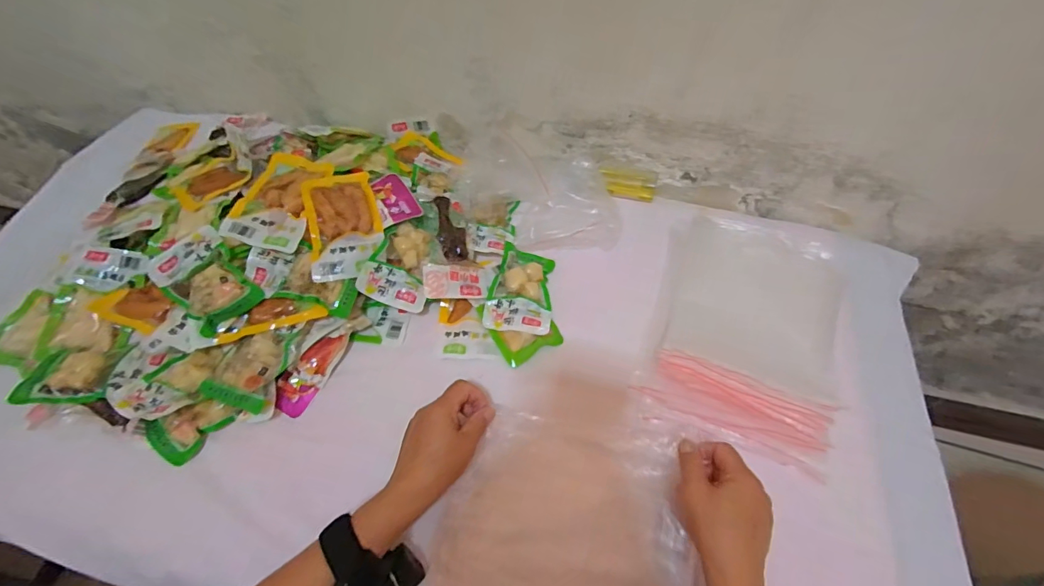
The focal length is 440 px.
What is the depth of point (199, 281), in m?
0.483
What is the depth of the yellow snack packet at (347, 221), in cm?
53.2
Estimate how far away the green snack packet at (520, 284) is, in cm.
55.6
